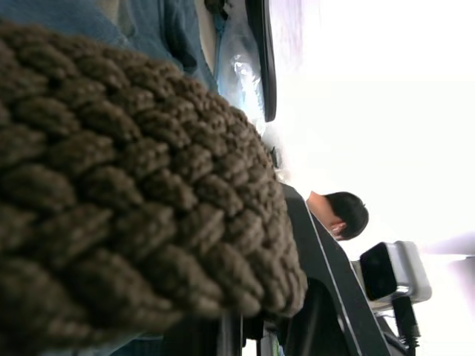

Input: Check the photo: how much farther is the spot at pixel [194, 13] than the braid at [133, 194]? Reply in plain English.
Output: The spot at pixel [194, 13] is more remote from the camera than the braid at [133, 194] by 14.5 in.
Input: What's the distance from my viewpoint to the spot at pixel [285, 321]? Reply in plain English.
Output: Measured from the camera, the spot at pixel [285, 321] is 2.5 in away.
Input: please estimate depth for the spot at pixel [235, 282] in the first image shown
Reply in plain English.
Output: The spot at pixel [235, 282] in the first image shown is at a depth of 2.1 in.
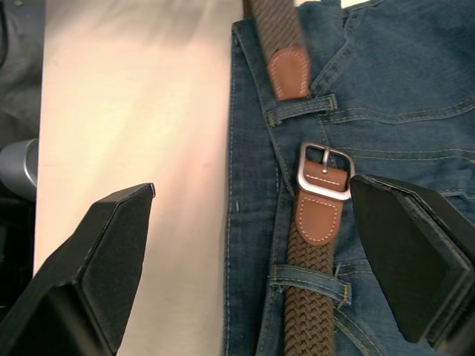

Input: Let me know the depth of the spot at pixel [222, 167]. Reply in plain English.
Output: The depth of the spot at pixel [222, 167] is 7.7 in.
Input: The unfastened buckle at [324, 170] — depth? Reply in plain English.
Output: From the viewpoint of this photo, the unfastened buckle at [324, 170] is 6.9 in away.
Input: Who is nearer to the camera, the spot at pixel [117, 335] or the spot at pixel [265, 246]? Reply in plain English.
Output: Out of the spot at pixel [117, 335] and the spot at pixel [265, 246], closest to the camera is the spot at pixel [117, 335].
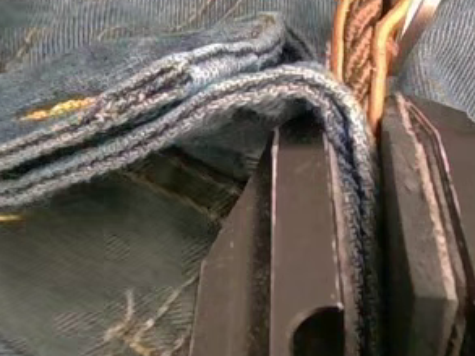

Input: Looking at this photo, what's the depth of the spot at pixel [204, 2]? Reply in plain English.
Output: Along the camera's viewing axis, the spot at pixel [204, 2] is 7.1 in out.
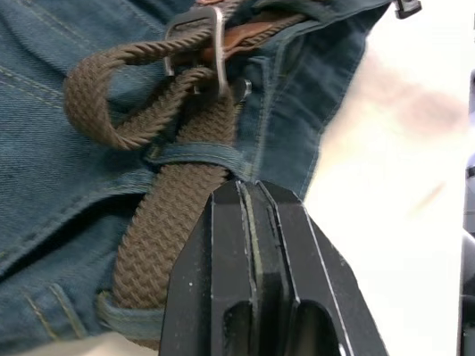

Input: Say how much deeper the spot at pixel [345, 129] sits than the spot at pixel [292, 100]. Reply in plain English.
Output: The range offset of the spot at pixel [345, 129] beyond the spot at pixel [292, 100] is 2.0 in.
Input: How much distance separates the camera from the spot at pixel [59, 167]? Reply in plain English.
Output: Seen from the camera, the spot at pixel [59, 167] lies at a depth of 5.5 in.
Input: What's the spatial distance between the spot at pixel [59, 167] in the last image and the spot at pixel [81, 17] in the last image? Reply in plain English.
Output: The spot at pixel [81, 17] in the last image lies at a distance from the spot at pixel [59, 167] in the last image of about 4.3 in.
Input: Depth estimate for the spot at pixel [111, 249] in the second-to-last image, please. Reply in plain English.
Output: Seen from the camera, the spot at pixel [111, 249] in the second-to-last image lies at a depth of 5.4 in.
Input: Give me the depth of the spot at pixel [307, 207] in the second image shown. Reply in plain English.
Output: Relative to the camera, the spot at pixel [307, 207] in the second image shown sits at a depth of 6.6 in.
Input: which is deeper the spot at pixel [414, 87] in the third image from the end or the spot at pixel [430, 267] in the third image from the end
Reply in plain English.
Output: Comparing the spot at pixel [414, 87] in the third image from the end with the spot at pixel [430, 267] in the third image from the end, the object at greater depth is the spot at pixel [414, 87] in the third image from the end.
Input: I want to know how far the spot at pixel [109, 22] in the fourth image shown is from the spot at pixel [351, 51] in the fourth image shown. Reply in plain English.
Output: distance from the spot at pixel [109, 22] in the fourth image shown to the spot at pixel [351, 51] in the fourth image shown is roughly 6.1 in
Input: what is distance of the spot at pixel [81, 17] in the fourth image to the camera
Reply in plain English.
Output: Relative to the camera, the spot at pixel [81, 17] in the fourth image sits at a depth of 7.9 in.
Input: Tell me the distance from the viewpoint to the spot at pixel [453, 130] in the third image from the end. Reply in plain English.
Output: Relative to the camera, the spot at pixel [453, 130] in the third image from the end sits at a depth of 8.1 in.
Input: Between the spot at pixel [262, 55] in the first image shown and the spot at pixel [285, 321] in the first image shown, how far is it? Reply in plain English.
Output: Between the spot at pixel [285, 321] in the first image shown and the spot at pixel [262, 55] in the first image shown, the distance is 22.6 in.
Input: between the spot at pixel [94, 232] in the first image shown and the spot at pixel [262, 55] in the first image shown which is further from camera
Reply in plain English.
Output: Out of the spot at pixel [94, 232] in the first image shown and the spot at pixel [262, 55] in the first image shown, the one further from the camera is the spot at pixel [262, 55] in the first image shown.
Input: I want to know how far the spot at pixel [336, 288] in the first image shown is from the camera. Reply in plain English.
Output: The photo places the spot at pixel [336, 288] in the first image shown at a depth of 2.4 in.
